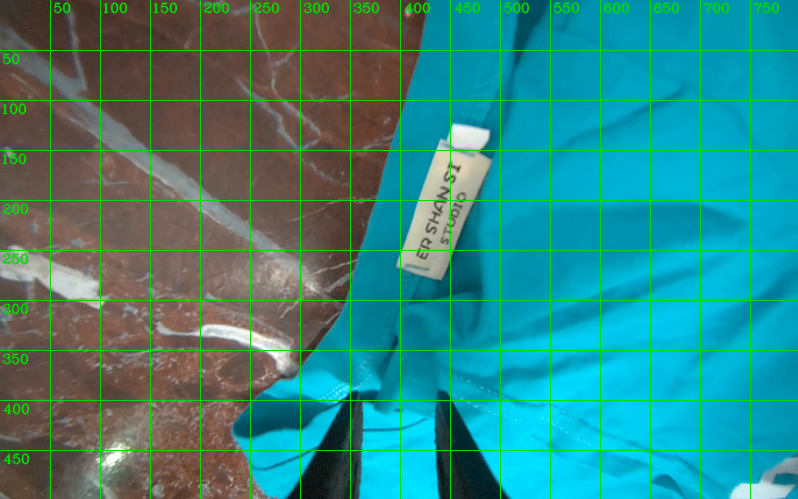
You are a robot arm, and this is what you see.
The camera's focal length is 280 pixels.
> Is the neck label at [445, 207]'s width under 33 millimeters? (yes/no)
yes
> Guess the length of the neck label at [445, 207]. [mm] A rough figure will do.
around 38 millimeters
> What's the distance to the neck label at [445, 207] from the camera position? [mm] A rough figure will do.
around 85 millimeters
